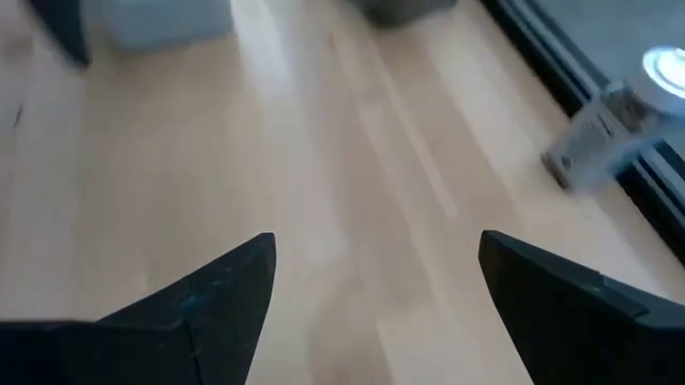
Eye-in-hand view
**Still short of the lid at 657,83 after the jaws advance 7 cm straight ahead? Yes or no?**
yes

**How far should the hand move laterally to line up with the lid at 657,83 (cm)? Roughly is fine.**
right by 18 cm

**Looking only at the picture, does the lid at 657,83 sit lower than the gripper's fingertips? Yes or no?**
no

